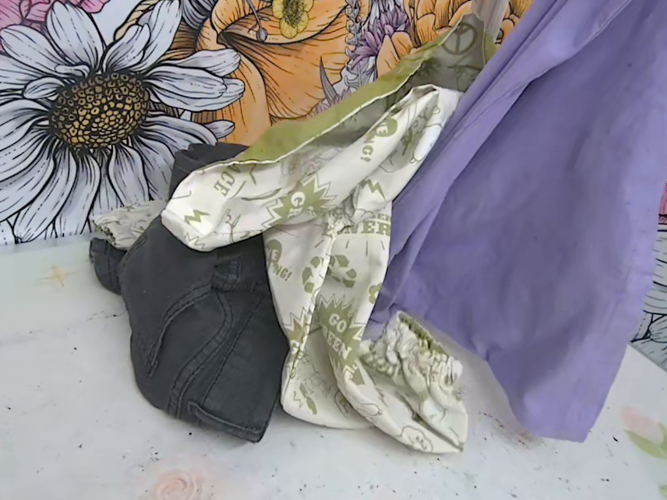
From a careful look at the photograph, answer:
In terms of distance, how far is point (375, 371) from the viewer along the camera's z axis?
1.462 ft

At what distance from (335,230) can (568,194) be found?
17.7cm

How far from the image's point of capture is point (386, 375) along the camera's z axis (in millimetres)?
447

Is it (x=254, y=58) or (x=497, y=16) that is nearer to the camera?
(x=254, y=58)

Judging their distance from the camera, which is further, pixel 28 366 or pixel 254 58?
pixel 254 58

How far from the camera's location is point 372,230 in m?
0.384

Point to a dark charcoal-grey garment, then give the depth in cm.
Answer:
(200, 324), 41.3 cm

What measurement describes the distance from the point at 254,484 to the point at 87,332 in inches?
8.34

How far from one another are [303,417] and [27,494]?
198 mm

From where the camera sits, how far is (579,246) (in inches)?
15.36

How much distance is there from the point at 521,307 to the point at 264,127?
0.421 metres

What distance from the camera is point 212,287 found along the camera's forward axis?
0.424 m

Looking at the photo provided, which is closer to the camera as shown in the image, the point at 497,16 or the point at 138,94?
the point at 138,94

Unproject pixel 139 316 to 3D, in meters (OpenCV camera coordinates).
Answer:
(-0.158, 0.051, 0.433)

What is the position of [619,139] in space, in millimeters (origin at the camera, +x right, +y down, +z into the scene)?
(197, -71, 355)

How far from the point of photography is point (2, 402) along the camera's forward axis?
41.4 cm

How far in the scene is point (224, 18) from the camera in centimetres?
60.7

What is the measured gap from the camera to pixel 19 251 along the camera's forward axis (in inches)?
23.15
